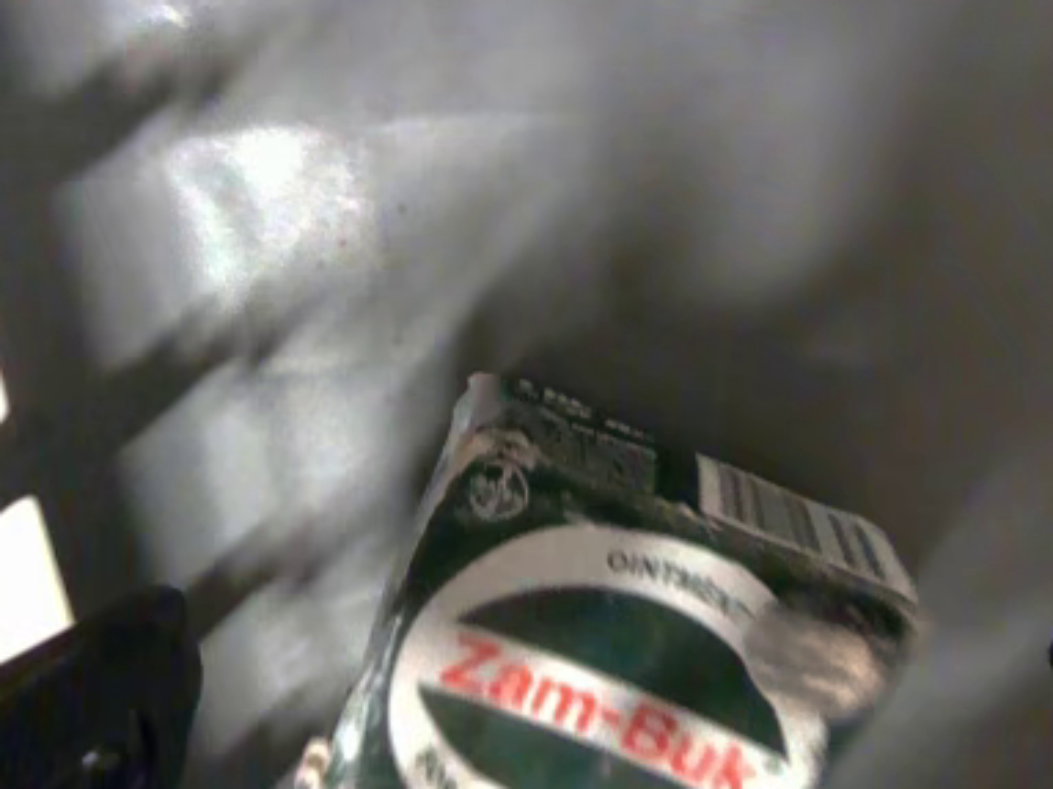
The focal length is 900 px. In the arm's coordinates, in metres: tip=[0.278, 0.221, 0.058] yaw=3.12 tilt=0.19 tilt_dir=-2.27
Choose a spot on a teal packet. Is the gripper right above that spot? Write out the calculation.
Teal packet: at (650, 617)
Going straight down, the gripper lands at: (600, 599)
Error right in the image ≈ 0.005 m
Error up in the image ≈ -0.003 m
Image right, in the arm's axes = (cos(yaw), sin(yaw)) = (cos(3.12), sin(3.12)) = (-1.000, 0.022)
Image up, in the arm's axes = (-sin(yaw), cos(yaw)) = (-0.022, -1.000)
Move = error right · image right + error up · image up = 0.005 · (-1.000, 0.022) + (-0.003) · (-0.022, -1.000) = (-0.005, 0.003) m
Goal = tip + move = (0.278, 0.221) + (-0.005, 0.003) = (0.273, 0.224) m
Length of the move = √((-0.005)² + 0.003²) = 0.006 m
Lined up (within 0.02 m)? 0.006 < 0.02, so yes
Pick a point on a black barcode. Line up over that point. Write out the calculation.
Black barcode: at (749, 501)
Going straight down, the gripper lands at: (600, 599)
Error right in the image ≈ 0.022 m
Error up in the image ≈ 0.001 m
Image right, in the arm's axes = (cos(yaw), sin(yaw)) = (cos(3.12), sin(3.12)) = (-1.000, 0.022)
Image up, in the arm's axes = (-sin(yaw), cos(yaw)) = (-0.022, -1.000)
Move = error right · image right + error up · image up = 0.022 · (-1.000, 0.022) + 0.001 · (-0.022, -1.000) = (-0.022, -0.001) m
Goal = tip + move = (0.278, 0.221) + (-0.022, -0.001) = (0.256, 0.220) m
Length of the move = √((-0.022)² + (-0.001)²) = 0.022 m
Lined up before moving (within 0.02 m)? 0.022 ≥ 0.02, so no
